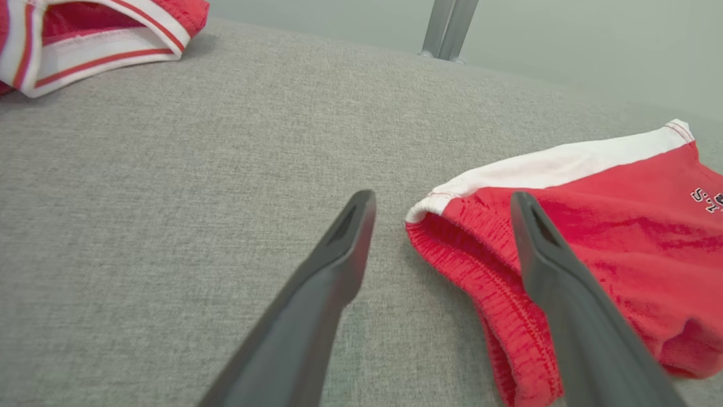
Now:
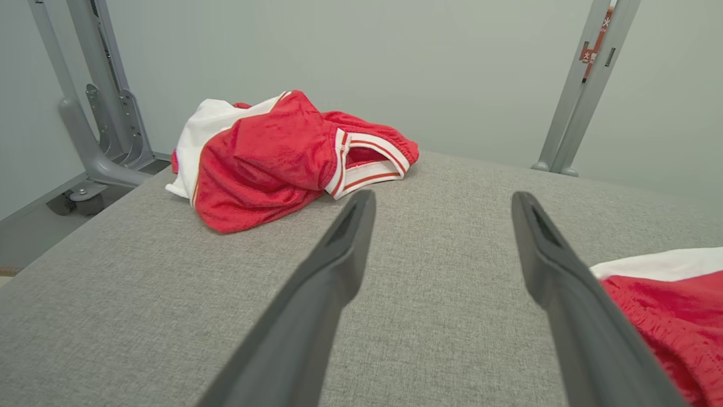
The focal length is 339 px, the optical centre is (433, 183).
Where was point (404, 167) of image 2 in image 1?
[178, 39]
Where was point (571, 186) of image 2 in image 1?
[447, 71]
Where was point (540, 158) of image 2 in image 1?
[424, 46]
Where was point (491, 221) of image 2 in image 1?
[323, 119]
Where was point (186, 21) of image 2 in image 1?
out of view
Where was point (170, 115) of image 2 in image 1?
out of view
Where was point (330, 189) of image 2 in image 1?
[7, 77]
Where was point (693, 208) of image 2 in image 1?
[581, 96]
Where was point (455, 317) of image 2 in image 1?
[229, 283]
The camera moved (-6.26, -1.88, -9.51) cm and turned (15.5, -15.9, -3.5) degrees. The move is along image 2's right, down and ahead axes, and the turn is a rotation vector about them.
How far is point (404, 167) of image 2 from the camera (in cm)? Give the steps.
Same point in image 1: (178, 39)
Lens distortion: too large to triangulate
Depth by eye ≈ 36.6 cm
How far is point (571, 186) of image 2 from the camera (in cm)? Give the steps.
Same point in image 1: (447, 71)
Lens distortion: small
With the camera's turn undone = (447, 71) rotated by (-15.5, 15.9, 3.5) degrees = (546, 168)
Disparity in x = 546 - 571 = -25 px
Pixels from centre = 546 - 433 = 113 px
Depth = (focal length × move right - pixels from centre × move ahead) / disparity = (339 × (-6.26) - 113 × (-9.51)) / (-25) = (-2122.14 - (-1074.63)) / (-25) = -1047.51 / (-25) = 41.9 cm
